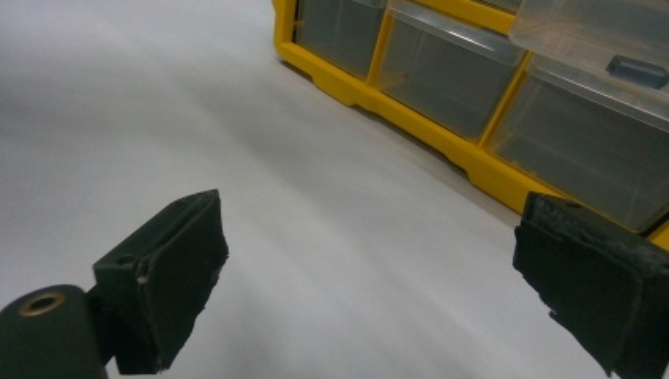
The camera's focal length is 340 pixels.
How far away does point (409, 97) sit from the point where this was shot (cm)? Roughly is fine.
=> About 31 cm
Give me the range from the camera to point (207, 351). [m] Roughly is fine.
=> About 0.14 m
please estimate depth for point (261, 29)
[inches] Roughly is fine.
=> About 19 in
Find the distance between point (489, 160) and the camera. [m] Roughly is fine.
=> About 0.27 m
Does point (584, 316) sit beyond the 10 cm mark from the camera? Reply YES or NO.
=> NO
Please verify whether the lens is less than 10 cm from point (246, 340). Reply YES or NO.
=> NO
